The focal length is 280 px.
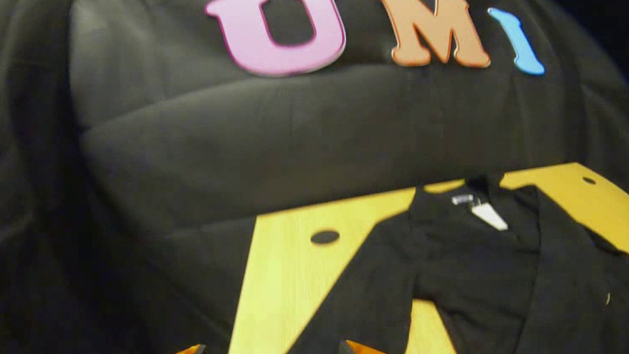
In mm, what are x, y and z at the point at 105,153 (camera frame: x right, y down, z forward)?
(-515, -99, 526)

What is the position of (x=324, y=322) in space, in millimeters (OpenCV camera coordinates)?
(17, 179, 255)

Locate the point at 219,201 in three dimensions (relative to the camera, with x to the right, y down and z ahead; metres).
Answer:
(-0.226, 0.062, 0.604)

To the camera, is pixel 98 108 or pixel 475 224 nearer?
pixel 475 224

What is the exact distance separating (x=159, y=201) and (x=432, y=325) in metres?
0.641

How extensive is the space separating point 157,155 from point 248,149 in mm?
221

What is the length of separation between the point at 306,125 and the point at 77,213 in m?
0.564

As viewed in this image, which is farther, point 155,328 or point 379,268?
point 155,328

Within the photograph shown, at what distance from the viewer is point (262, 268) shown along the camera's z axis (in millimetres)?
376

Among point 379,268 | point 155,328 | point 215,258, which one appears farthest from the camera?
point 215,258

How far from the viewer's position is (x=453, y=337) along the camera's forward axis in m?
0.203

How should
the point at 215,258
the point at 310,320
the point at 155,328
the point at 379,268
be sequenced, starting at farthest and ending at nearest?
the point at 215,258
the point at 155,328
the point at 379,268
the point at 310,320

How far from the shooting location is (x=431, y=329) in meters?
0.221

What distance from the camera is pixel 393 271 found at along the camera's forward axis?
324mm

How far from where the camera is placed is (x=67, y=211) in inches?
14.98

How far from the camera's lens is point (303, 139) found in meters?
0.596

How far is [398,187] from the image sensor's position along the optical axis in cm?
65.1

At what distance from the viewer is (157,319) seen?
468 mm

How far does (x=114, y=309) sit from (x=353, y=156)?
0.664 metres

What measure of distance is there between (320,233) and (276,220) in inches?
4.60

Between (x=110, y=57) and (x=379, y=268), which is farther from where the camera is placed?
(x=110, y=57)

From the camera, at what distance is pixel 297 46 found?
540 mm

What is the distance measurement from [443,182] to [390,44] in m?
0.415
